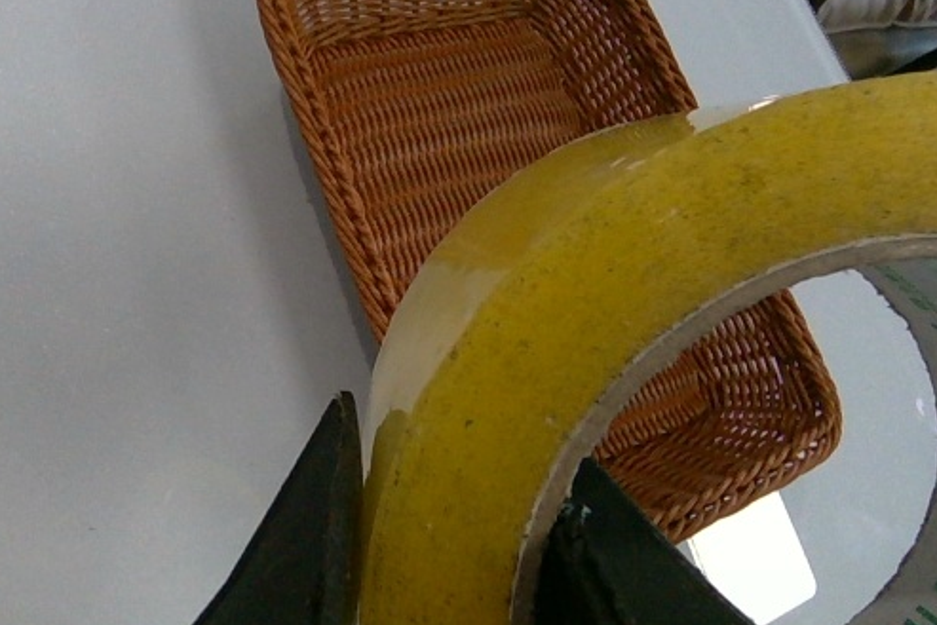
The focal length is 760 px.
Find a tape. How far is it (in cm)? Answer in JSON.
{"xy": [666, 223], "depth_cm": 7.1}
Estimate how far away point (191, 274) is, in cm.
37.2
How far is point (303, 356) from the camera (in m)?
0.374
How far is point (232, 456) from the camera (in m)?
0.347
